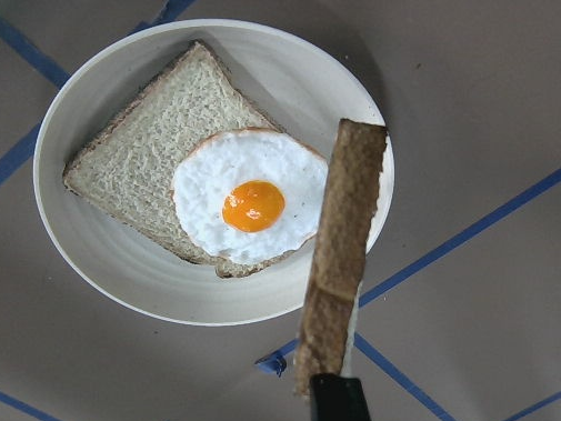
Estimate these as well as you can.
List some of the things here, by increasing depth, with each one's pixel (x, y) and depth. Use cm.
- white oval bowl: [306, 90], 27.8 cm
- fried egg: [253, 196], 28.6 cm

